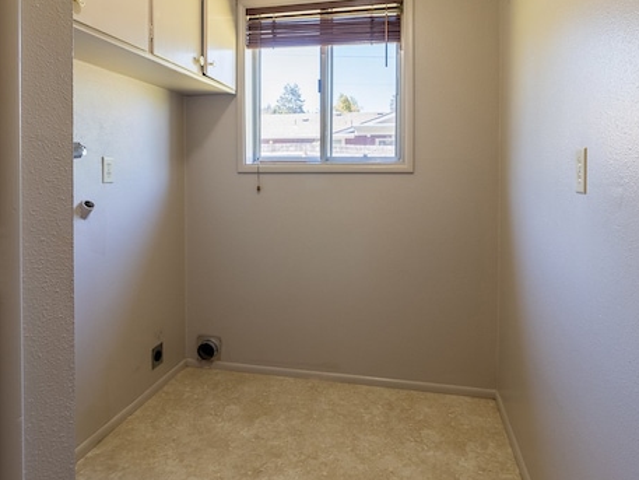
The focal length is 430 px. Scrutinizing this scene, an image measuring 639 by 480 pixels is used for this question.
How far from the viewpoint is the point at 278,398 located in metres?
2.40

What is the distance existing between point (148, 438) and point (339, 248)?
1337mm

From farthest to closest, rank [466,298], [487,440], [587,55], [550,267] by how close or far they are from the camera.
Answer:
[466,298] > [487,440] > [550,267] > [587,55]

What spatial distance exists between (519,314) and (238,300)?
161cm

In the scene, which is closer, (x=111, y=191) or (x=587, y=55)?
(x=587, y=55)

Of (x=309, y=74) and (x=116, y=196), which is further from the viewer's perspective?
(x=309, y=74)

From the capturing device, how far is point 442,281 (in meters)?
2.40

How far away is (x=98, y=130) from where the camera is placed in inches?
76.1

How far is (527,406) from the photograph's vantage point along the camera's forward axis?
1.67 meters

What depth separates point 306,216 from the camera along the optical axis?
2539 millimetres

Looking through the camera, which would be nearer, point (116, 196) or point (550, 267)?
point (550, 267)

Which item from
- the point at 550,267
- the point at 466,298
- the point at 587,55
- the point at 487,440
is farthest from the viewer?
the point at 466,298

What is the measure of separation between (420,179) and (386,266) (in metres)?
0.53

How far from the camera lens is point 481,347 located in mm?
2385

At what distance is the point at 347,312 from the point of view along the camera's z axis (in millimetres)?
2546

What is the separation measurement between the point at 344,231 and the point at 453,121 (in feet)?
2.84

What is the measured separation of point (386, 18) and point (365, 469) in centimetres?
227

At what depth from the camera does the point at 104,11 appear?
5.00 feet

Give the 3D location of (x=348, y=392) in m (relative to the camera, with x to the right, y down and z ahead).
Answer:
(0.17, 0.86, 2.47)

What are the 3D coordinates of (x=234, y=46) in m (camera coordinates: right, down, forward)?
(-0.50, -1.14, 2.49)

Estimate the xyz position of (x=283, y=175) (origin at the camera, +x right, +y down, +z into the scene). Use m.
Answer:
(-0.21, -0.39, 2.55)

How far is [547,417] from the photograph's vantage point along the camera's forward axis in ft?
4.59

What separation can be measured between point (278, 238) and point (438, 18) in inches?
60.1
